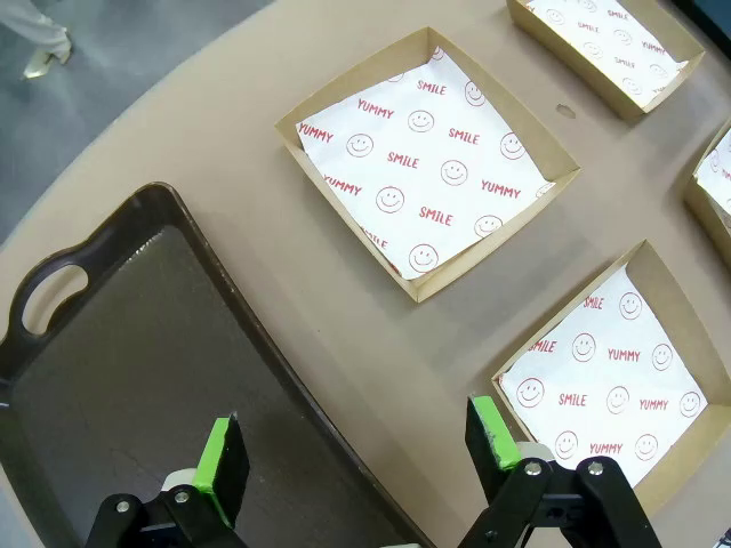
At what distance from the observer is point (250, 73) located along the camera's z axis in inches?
11.46

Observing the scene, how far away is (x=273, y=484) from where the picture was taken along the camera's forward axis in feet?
0.771

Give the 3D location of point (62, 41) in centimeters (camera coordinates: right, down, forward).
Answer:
(-107.8, -87.7, 104.1)

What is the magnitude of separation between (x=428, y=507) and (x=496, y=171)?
22.0 cm

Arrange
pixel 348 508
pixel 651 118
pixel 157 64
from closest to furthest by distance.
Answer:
pixel 348 508 → pixel 651 118 → pixel 157 64

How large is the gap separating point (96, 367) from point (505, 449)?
283mm

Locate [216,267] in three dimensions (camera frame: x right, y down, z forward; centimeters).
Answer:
(-8.9, -0.9, 25.0)

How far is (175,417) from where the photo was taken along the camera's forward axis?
24.8 cm

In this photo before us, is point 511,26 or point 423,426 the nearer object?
point 423,426

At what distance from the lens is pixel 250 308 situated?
0.803 ft

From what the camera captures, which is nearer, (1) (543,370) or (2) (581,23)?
(1) (543,370)

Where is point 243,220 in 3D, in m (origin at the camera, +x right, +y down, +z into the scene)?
(-0.077, -0.041, 0.270)

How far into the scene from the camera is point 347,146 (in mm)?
270

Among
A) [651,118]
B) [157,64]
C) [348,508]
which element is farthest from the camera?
[157,64]

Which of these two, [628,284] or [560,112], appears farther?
[560,112]

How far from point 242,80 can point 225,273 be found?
0.524ft

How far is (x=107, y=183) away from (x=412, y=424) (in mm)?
293

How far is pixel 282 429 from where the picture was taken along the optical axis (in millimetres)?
240

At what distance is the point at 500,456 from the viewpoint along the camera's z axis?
0.324ft

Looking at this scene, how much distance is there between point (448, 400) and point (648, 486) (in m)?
0.157

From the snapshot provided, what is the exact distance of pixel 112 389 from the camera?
10.05 inches

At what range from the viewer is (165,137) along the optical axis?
28.9cm

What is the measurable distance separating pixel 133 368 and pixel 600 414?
1.034ft
